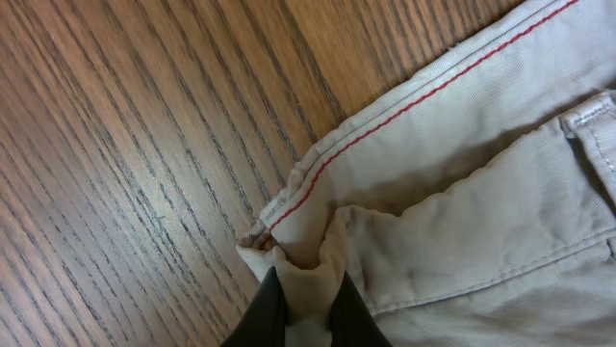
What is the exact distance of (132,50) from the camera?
0.299 feet

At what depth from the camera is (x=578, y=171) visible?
0.090 m

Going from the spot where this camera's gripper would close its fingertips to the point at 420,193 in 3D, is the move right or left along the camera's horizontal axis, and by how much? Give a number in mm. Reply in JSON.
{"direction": "right", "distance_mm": 35}

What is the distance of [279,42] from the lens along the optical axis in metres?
0.090

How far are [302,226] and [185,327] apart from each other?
5.5cm

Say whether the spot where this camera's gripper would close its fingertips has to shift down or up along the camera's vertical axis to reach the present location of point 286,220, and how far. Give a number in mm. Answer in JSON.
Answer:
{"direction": "up", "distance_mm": 19}

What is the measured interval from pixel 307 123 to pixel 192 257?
5.7 cm

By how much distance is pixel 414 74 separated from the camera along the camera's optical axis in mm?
90

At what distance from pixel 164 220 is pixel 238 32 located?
0.205 ft

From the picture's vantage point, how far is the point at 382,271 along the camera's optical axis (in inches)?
3.90

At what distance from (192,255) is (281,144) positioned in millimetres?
47

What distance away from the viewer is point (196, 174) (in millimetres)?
97

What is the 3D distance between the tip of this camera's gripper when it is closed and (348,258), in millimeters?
16

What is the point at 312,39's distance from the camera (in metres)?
0.090

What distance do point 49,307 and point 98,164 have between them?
55 millimetres

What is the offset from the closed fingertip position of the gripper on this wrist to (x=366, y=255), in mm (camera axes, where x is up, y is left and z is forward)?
(8, -19, 3)

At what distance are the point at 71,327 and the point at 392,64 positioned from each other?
0.452 feet

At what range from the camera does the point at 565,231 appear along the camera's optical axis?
93 millimetres

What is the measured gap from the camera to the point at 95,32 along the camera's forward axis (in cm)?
9.0

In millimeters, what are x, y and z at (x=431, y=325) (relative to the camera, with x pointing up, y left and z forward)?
(-50, -40, 102)

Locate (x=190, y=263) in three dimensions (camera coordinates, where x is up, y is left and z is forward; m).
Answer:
(-0.029, 0.039, 0.103)

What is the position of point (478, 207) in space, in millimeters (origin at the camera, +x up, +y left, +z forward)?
(-10, -51, 93)
